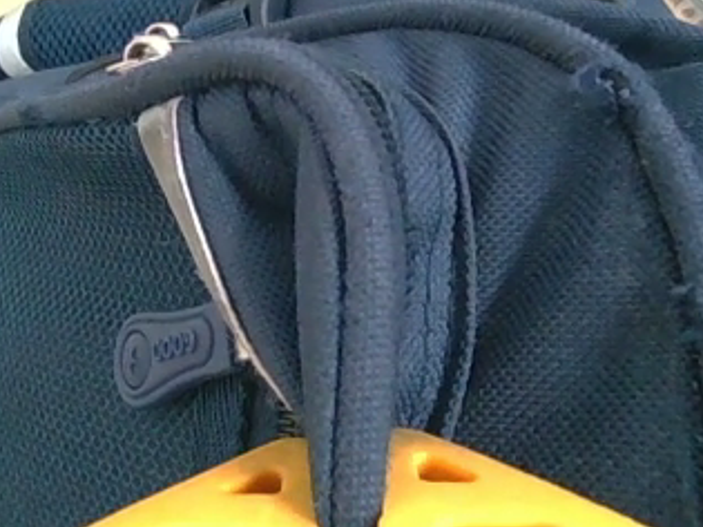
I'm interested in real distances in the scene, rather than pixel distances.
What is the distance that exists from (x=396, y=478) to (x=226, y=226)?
4.3 centimetres

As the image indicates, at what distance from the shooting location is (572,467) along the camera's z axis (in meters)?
0.100

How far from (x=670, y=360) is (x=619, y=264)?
1.2 cm

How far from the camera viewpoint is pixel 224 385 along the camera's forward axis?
12.5 centimetres

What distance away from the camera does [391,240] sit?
0.280 ft

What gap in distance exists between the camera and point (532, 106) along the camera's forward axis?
0.366 feet

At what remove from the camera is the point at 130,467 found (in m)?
0.129

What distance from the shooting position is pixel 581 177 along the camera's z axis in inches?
4.22

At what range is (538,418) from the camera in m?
0.103

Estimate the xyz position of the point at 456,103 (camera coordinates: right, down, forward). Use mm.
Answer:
(14, -21, 114)

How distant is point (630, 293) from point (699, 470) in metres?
0.020

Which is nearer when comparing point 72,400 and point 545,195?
point 545,195

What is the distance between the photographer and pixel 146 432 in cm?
12.9

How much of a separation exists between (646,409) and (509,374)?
0.016 metres

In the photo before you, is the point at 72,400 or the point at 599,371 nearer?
the point at 599,371

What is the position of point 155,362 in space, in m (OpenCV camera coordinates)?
(-0.028, 0.014, 0.128)

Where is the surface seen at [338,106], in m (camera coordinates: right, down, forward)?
(-0.001, -0.017, 0.093)

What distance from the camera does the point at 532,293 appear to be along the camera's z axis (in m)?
0.107

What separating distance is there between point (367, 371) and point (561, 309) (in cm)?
3.5
